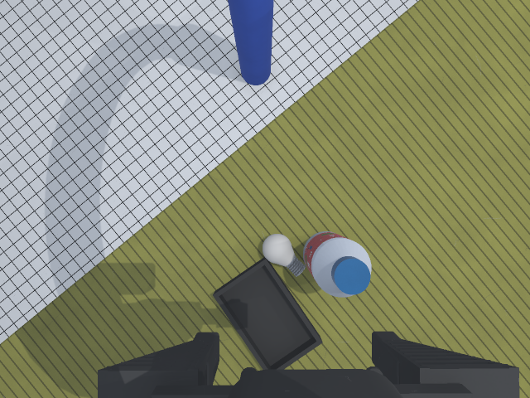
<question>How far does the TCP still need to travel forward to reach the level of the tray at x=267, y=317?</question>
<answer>About 25.9 cm.</answer>
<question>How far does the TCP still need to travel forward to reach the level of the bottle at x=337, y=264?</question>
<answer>About 14.4 cm.</answer>
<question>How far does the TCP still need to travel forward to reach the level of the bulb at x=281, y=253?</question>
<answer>About 22.8 cm.</answer>
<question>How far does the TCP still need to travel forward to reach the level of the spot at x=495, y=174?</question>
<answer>About 25.8 cm.</answer>
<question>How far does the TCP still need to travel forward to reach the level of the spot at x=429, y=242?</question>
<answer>About 26.0 cm.</answer>
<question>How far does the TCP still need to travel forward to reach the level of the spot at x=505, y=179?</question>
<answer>About 25.8 cm.</answer>
